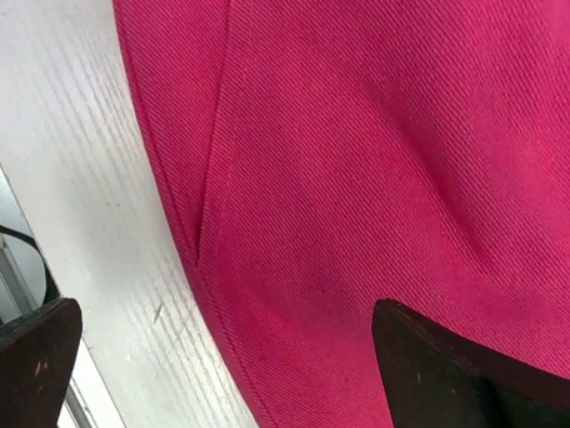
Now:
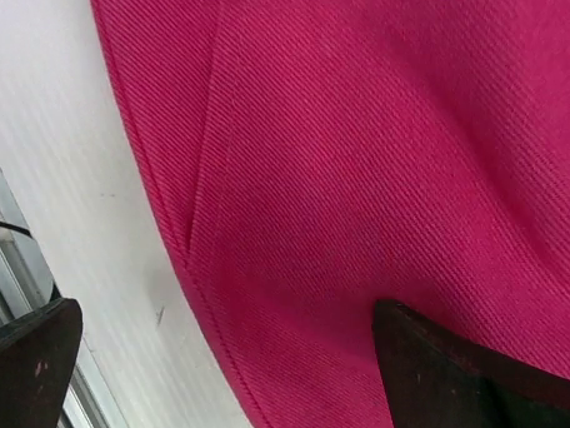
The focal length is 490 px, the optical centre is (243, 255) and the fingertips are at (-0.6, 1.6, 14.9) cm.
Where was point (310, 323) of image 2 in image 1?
[297, 311]
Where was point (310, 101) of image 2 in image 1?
[300, 130]
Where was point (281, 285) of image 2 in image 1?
[271, 282]
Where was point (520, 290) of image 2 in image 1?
[464, 280]
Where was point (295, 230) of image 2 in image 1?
[284, 236]
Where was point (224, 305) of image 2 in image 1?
[226, 300]
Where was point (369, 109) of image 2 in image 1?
[348, 138]
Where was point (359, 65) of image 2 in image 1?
[341, 104]
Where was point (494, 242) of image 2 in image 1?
[444, 243]
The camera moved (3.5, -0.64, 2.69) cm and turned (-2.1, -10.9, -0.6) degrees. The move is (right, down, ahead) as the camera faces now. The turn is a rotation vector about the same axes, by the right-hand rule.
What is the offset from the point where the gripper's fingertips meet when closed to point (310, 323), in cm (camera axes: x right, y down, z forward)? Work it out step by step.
Match in image 1: (297, 311)
Lens distortion: small
Without the rotation = (297, 311) rotated by (2.1, 10.9, 0.6) degrees = (394, 296)
Shift in x = 394 - 310 = 84 px
Pixels from centre = 394 - 243 = 151 px
Depth = (focal length * move right - pixels from centre * move ahead) / shift = (490 * 3.5 - 151 * 2.69) / 84 = (1715 - 406.19) / 84 = 1308.81 / 84 = 15.6 cm
Right of the camera = (x - centre x) * depth / focal length = (310 - 243) * 15.6 / 490 = 2.1 cm
Down from the camera = (y - centre y) * depth / focal length = (323 - 255) * 15.6 / 490 = 2.2 cm
From the fingertips = (right, down, depth) - fingertips = (2.1, 2.2, 15.6) - (-0.6, 1.6, 14.9) = (2.7, 0.6, 0.7) cm
Between the fingers? maybe
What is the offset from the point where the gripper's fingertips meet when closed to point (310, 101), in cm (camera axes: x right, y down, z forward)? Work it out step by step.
Match in image 1: (300, 130)
Lens distortion: small
Without the rotation = (300, 130) rotated by (2.1, 10.9, 0.6) degrees = (400, 106)
Shift in x = 400 - 310 = 90 px
Pixels from centre = 400 - 243 = 157 px
Depth = (focal length * move right - pixels from centre * move ahead) / shift = (490 * 3.5 - 157 * 2.69) / 90 = (1715 - 422.33) / 90 = 1292.67 / 90 = 14.4 cm
Right of the camera = (x - centre x) * depth / focal length = (310 - 243) * 14.4 / 490 = 2.0 cm
Down from the camera = (y - centre y) * depth / focal length = (101 - 255) * 14.4 / 490 = -4.5 cm
From the fingertips = (right, down, depth) - fingertips = (2.0, -4.5, 14.4) - (-0.6, 1.6, 14.9) = (2.6, -6.1, -0.5) cm
Between the fingers? no
